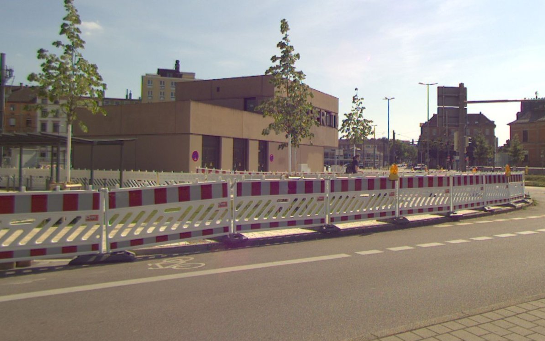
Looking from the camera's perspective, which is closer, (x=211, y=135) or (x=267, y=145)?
(x=211, y=135)

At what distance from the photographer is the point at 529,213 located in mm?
12071

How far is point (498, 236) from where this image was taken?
8.48m

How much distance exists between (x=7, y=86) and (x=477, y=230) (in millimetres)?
25846

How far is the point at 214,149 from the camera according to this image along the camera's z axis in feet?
88.9

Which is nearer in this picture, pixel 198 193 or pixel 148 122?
pixel 198 193

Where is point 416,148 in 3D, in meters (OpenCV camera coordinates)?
(20.11, -2.93, 61.59)

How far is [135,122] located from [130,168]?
8.36 ft

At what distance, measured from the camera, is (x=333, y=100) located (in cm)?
4281

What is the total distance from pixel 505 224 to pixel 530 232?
4.63 feet

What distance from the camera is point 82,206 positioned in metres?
7.14

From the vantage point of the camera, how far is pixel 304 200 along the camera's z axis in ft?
48.2

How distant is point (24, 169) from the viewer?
24856mm

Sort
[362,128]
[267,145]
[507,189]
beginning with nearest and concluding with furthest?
[507,189], [362,128], [267,145]

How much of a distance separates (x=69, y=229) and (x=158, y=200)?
337 centimetres

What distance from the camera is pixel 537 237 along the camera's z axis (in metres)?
8.20

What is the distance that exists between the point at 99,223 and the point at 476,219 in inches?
362

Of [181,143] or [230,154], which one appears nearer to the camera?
[181,143]

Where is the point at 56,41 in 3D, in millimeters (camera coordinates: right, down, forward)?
(-5848, -3384, 12671)

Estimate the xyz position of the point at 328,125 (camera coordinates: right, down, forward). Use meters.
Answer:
(5.21, -3.99, 41.59)

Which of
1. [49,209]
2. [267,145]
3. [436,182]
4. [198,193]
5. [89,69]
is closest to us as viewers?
[49,209]

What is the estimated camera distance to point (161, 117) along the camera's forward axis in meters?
25.3

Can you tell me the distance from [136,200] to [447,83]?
23.5 m
